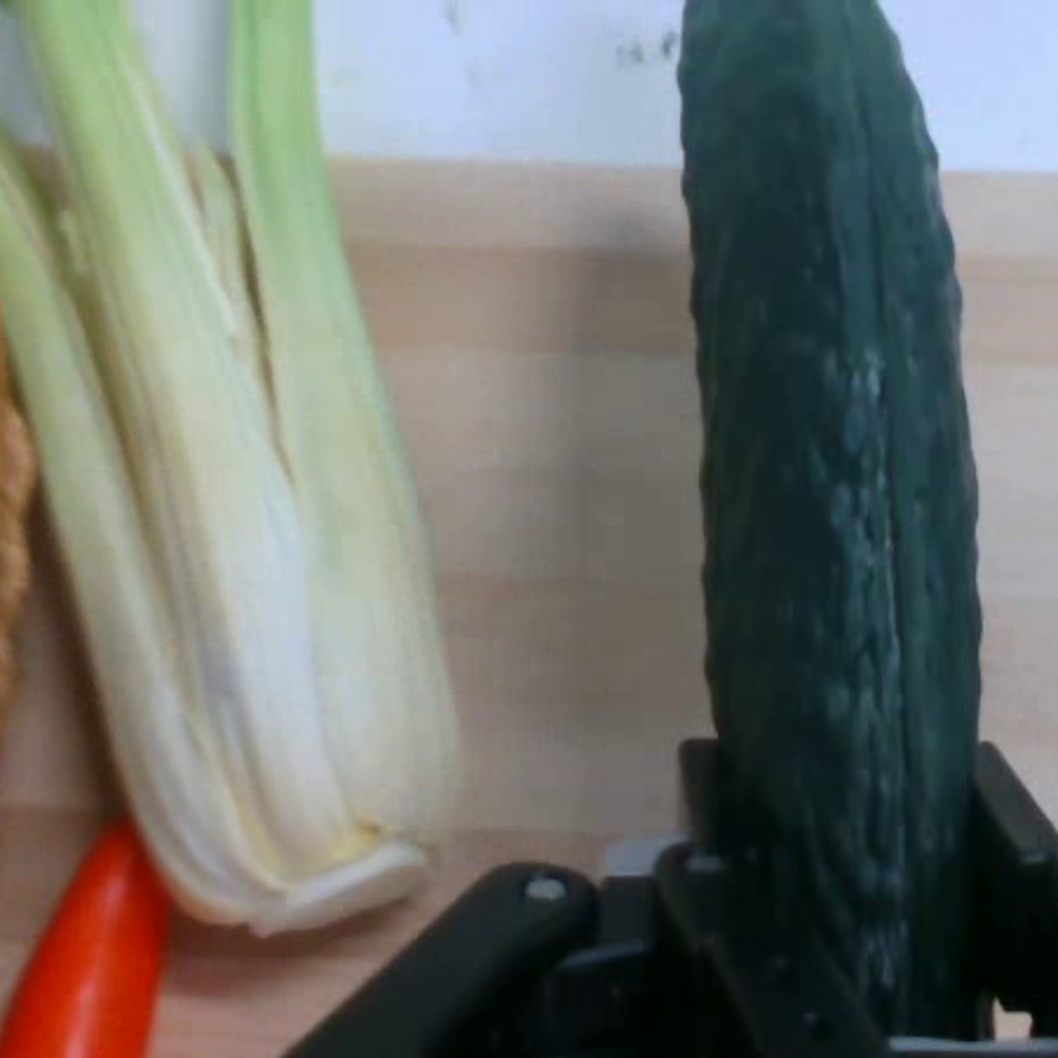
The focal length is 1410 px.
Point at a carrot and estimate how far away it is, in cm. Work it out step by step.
Position in the image: (71, 1045)
Endpoints: (29, 965), (152, 1011)
Size in the image = sqrt((152 - 29)^2 + (1011 - 965)^2) = 131 px
Real size ≈ 2.1 cm
Depth = focal length * real size / size in the image = 1410 * 2.1 / 131 = 22.6 cm
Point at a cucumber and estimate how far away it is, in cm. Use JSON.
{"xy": [836, 475], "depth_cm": 15.9}
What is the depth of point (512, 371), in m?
0.284
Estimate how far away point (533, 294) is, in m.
0.289
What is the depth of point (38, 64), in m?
0.281
